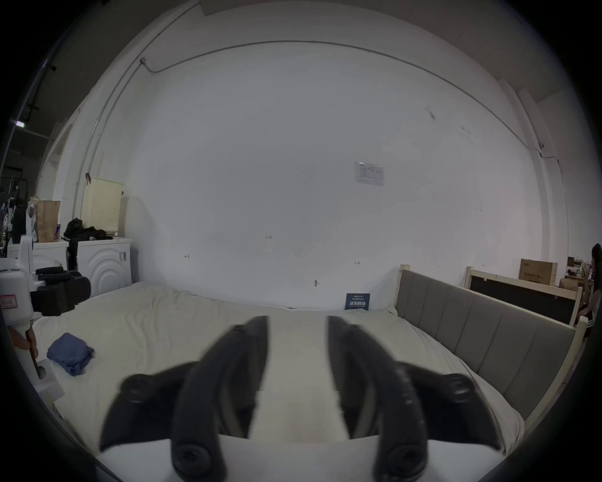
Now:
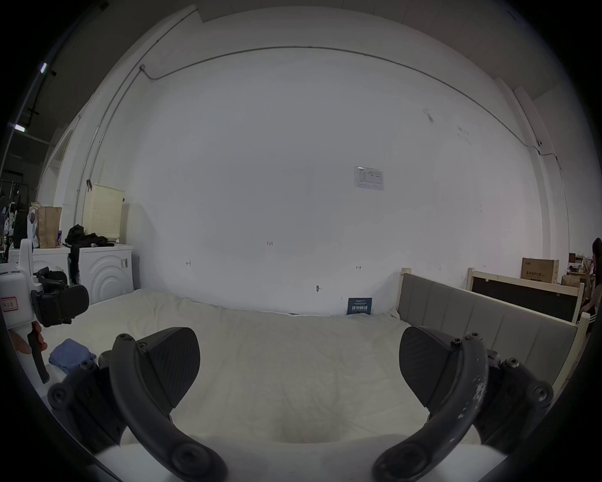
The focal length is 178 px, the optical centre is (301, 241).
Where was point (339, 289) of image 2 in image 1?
[338, 284]
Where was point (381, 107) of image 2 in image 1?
[383, 103]
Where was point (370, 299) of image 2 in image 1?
[368, 295]
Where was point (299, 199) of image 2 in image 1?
[298, 193]
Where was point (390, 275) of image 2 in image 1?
[388, 271]
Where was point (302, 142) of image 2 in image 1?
[302, 136]
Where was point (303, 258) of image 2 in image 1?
[302, 252]
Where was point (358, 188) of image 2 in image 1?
[358, 183]
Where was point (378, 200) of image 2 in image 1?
[378, 196]
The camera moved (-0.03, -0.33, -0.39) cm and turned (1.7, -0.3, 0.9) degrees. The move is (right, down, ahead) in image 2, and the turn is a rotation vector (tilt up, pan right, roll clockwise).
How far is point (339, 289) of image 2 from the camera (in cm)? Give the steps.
Same point in image 1: (338, 284)
Lens distortion: small
Without the rotation = (338, 284) rotated by (-1.7, 0.3, -0.9) degrees = (340, 289)
Parallax in x = 340 - 339 = 1 px, too small to triangulate
Estimated depth ≈ 116.9 cm
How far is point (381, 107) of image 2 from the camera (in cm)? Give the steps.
Same point in image 1: (383, 103)
Lens distortion: too large to triangulate
Estimated depth ≈ 117.7 cm
